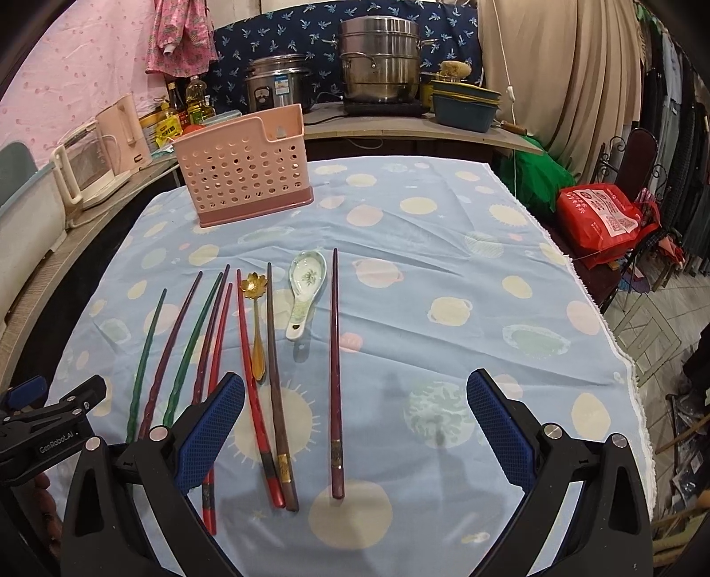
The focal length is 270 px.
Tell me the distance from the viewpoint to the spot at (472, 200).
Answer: Approx. 14.8 inches
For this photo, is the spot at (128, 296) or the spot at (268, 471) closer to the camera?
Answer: The spot at (268, 471)
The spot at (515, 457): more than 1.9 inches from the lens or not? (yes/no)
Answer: Yes
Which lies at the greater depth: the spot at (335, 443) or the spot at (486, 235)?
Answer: The spot at (486, 235)
